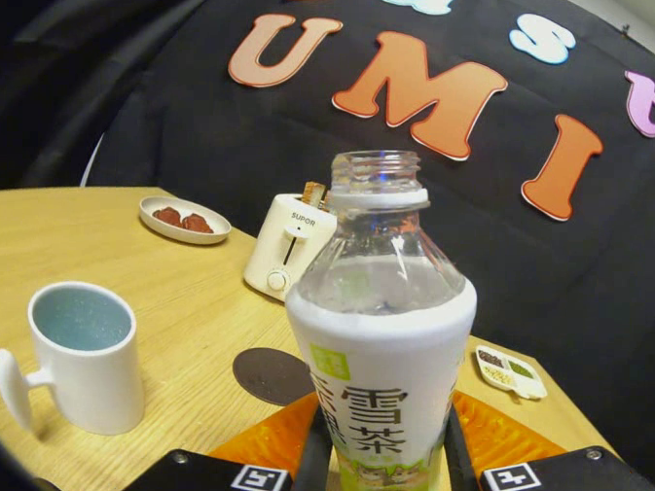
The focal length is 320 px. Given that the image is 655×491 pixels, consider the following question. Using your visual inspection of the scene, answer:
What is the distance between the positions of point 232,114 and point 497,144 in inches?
25.44

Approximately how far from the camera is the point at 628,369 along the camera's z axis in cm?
54.9

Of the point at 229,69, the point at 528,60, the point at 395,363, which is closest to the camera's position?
the point at 395,363

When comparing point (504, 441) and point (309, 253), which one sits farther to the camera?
point (309, 253)

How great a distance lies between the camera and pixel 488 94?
58.1 cm

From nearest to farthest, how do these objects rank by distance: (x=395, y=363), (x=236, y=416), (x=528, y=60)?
(x=395, y=363) → (x=236, y=416) → (x=528, y=60)

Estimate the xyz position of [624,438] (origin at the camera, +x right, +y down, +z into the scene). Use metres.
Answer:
(0.871, 0.696, 0.456)

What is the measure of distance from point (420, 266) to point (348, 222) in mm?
25

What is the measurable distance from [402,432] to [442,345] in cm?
4.4

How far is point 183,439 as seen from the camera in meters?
0.174

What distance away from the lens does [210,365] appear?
27.1 cm

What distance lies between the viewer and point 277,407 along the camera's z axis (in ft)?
0.817

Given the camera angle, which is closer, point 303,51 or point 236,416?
point 236,416

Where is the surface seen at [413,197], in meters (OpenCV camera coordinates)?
(0.023, -0.015, 0.085)

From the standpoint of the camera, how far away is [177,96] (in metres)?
0.770

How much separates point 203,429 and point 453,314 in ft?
0.739

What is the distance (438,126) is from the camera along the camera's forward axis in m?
0.615

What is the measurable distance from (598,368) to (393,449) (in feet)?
2.984

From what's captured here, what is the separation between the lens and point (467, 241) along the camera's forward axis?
636 millimetres

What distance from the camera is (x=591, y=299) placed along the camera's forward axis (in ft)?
1.888

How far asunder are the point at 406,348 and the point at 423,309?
1.2cm

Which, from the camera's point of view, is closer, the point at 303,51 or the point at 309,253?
the point at 309,253

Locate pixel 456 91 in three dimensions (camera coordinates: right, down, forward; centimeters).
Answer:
(26.9, -40.3, 59.6)
